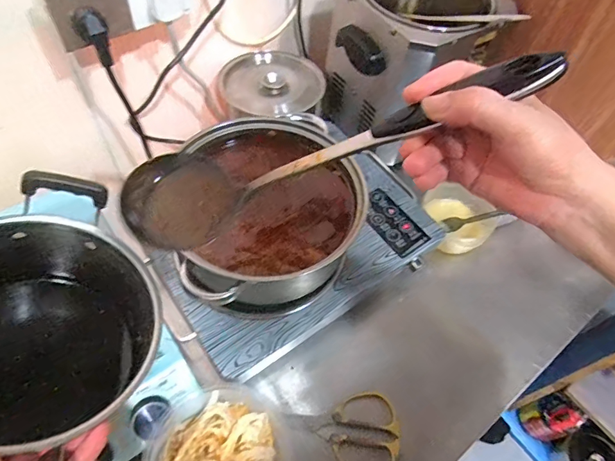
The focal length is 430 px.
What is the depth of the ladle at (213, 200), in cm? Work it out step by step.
Opposite edges: (119, 198), (564, 73)
Actual size ≈ 33.4 cm
Size in the image = √((564 - 119)² + (198 - 73)²) = 462 px
Depth = focal length · actual size / size in the image = 430 · 33.4 / 462 = 31.1 cm
